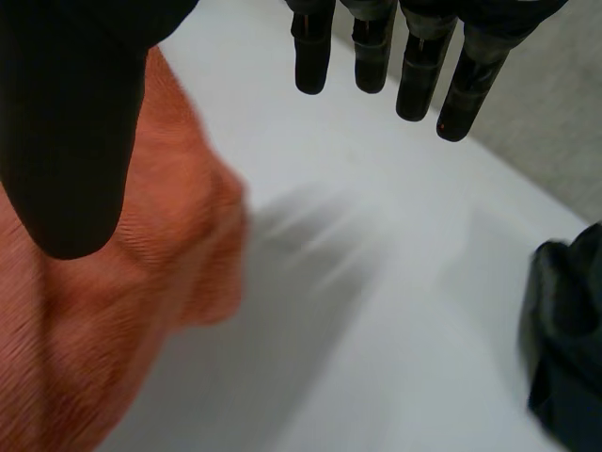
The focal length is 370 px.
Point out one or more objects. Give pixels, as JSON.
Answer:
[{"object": "orange cloth", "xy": [95, 330]}]

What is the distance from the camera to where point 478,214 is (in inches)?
16.02

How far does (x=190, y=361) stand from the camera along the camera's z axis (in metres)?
0.166

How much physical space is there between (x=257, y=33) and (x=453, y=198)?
33.9 cm

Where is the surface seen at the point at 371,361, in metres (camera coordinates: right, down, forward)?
(0.041, 0.078, 0.209)

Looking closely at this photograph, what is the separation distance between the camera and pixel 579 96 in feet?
1.715

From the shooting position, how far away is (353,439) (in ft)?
0.569

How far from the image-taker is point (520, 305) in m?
0.316

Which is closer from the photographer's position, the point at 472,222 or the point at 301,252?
the point at 301,252

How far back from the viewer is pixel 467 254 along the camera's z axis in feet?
1.098

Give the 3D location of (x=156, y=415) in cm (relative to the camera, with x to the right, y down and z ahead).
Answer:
(-5.6, 7.6, 14.5)

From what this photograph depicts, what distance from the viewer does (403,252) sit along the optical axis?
295 millimetres

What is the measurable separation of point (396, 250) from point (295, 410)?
16.0 cm

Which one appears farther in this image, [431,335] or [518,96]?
[518,96]

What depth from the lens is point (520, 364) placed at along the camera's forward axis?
0.261 m

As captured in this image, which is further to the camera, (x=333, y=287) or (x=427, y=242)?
(x=427, y=242)

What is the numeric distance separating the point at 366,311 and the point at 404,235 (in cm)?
10.2

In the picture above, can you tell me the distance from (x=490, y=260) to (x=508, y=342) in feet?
0.308
